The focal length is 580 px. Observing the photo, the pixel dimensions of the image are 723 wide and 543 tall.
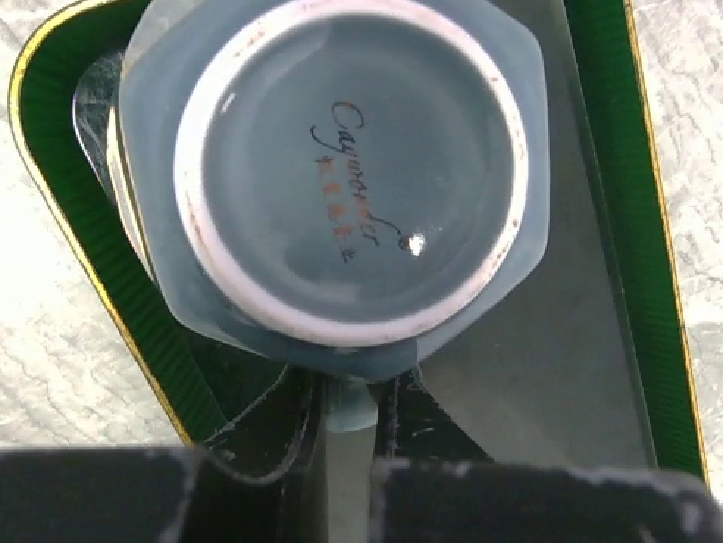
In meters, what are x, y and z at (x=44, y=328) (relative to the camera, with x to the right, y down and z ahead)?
(-0.100, 0.018, 0.185)

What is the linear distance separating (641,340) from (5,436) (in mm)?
241

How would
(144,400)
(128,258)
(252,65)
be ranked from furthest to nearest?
(144,400) → (128,258) → (252,65)

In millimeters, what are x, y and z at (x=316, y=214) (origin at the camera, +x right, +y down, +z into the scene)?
(-6, -8, 81)

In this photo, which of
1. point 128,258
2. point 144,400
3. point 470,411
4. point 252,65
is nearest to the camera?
point 252,65

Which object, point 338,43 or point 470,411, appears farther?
point 470,411

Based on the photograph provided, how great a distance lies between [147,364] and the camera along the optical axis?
6.83 inches

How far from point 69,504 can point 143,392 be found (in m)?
0.177

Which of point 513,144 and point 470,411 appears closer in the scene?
point 513,144

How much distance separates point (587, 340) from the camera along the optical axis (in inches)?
9.24

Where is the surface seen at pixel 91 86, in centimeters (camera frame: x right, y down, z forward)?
(-7.6, -5.2, 16.6)

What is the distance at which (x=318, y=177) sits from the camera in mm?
80

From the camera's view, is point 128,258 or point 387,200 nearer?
point 387,200

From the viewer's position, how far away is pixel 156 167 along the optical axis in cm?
7.5

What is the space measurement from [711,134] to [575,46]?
0.241 ft

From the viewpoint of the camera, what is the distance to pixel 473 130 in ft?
0.272

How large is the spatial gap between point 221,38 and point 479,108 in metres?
0.036

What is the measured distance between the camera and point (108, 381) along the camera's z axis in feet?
0.638

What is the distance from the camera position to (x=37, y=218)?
0.177 m

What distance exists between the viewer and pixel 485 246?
8.5 cm

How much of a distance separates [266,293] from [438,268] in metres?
0.025

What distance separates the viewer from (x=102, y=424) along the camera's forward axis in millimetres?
198

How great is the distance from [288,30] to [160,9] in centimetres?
2.3
